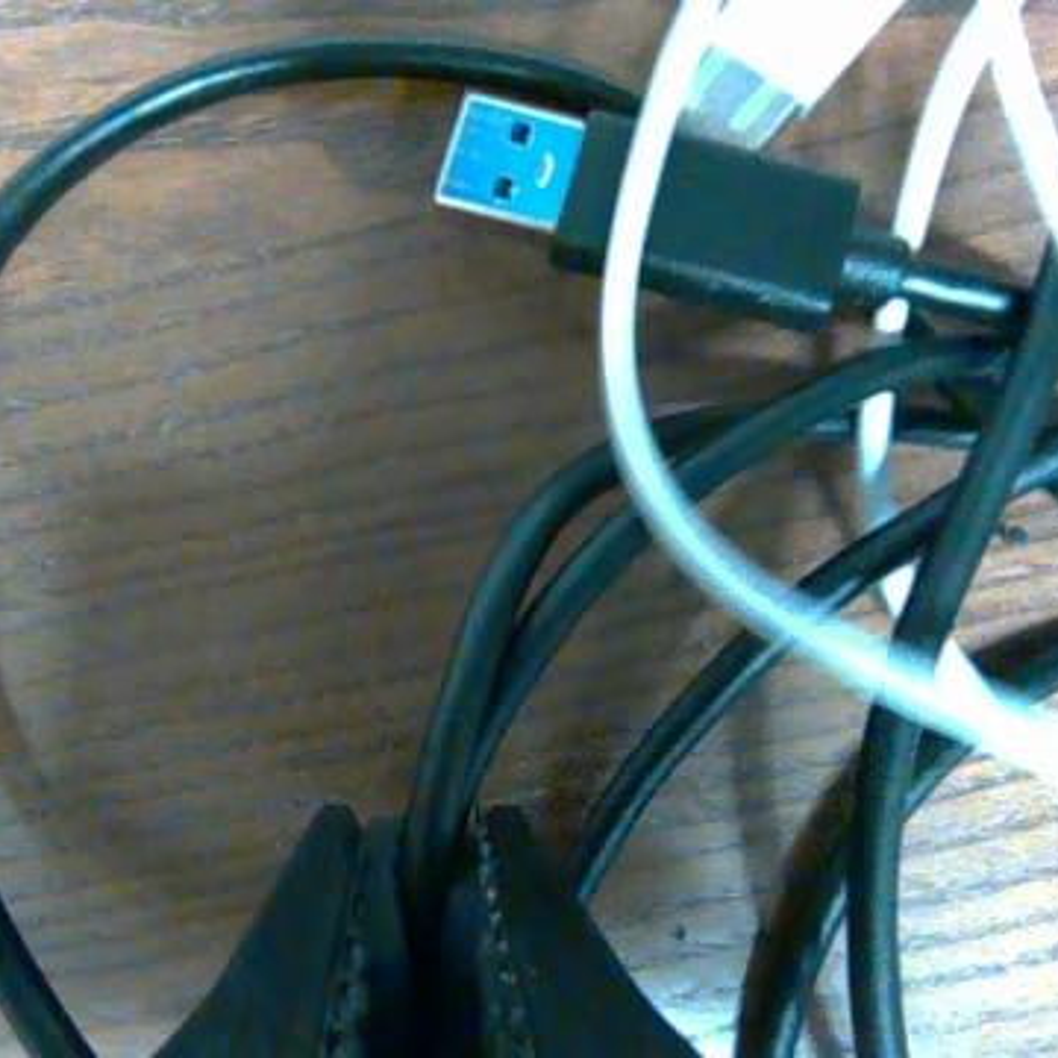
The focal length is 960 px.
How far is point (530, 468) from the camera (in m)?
0.11
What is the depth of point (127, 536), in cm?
10.8
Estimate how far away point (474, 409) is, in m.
0.11
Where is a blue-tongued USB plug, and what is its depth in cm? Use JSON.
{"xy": [512, 157], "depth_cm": 10.6}
